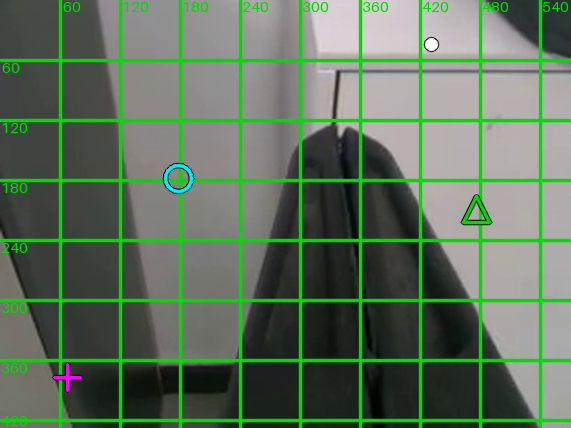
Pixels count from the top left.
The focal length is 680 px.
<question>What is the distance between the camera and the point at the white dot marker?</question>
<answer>372mm.</answer>
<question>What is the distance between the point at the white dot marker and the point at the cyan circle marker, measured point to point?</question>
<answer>490mm.</answer>
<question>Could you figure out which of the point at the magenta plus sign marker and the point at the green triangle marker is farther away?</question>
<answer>The point at the magenta plus sign marker.</answer>
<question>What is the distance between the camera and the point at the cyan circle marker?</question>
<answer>813mm.</answer>
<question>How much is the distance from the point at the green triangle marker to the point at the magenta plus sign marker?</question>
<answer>359mm.</answer>
